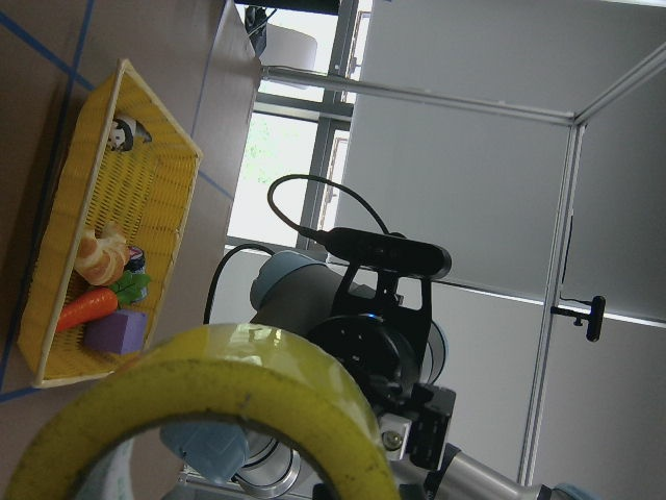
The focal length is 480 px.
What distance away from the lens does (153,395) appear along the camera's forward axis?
132 mm

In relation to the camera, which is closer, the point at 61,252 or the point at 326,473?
the point at 326,473

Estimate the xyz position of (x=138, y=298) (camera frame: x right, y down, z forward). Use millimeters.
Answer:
(-294, 70, 731)

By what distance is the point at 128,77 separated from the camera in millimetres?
601

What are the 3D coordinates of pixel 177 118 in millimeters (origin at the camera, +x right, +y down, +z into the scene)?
(-289, -249, 898)

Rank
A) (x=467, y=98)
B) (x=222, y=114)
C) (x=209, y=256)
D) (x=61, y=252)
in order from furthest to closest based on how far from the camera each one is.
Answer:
(x=467, y=98)
(x=209, y=256)
(x=222, y=114)
(x=61, y=252)

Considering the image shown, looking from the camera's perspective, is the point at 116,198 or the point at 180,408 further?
the point at 116,198

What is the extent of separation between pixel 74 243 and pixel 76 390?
0.986 feet

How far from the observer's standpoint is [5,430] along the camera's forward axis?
578 millimetres

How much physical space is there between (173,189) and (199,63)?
0.940 ft

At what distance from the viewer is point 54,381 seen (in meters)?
0.554

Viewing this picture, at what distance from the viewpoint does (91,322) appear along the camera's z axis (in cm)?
68.0

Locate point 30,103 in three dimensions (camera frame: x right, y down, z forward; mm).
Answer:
(-328, -161, 523)

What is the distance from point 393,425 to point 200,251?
3.162 ft

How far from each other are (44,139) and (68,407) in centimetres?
52.2

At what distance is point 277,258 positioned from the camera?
473 millimetres

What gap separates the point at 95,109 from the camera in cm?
58.0

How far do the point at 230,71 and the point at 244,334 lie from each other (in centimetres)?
108.9

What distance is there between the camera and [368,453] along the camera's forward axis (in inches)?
5.20

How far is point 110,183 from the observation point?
704 millimetres

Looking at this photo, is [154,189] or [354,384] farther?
[154,189]

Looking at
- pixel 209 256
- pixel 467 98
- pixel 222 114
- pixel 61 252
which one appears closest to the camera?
pixel 61 252

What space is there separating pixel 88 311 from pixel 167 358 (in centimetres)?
56.9
